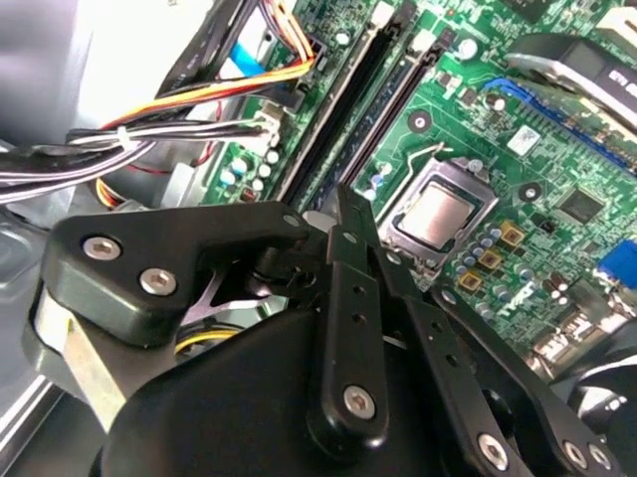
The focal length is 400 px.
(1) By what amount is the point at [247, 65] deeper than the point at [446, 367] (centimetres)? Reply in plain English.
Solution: I'd say 7.1 cm.
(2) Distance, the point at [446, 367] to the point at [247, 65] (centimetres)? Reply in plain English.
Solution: It comes to 13.1 cm.
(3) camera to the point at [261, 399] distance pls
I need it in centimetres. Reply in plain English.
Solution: It's about 6.5 cm away.
